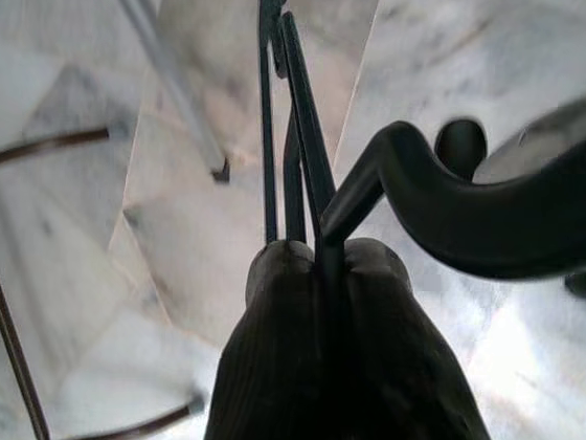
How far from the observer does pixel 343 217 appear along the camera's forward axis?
0.078 meters

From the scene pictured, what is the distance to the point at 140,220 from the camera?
66.8 centimetres

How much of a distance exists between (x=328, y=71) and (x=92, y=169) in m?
0.394

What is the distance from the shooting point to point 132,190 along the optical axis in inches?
26.10

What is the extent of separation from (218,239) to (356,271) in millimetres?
591

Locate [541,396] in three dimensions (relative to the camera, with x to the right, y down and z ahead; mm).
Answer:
(362, 257, 609)

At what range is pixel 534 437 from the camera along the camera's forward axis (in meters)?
0.621

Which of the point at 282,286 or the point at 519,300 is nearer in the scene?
the point at 282,286

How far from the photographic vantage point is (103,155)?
66.3 centimetres

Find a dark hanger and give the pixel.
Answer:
[293, 130]

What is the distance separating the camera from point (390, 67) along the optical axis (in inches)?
22.61

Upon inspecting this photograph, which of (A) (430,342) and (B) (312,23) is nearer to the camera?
(A) (430,342)

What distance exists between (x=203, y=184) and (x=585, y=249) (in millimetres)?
621

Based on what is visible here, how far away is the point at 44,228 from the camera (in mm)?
696

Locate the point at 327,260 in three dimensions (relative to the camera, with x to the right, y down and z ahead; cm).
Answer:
(0.6, 0.8, 8.0)

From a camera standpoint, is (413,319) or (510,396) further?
(510,396)

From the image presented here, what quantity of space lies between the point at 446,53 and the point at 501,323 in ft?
1.250

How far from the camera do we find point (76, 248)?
2.274 feet
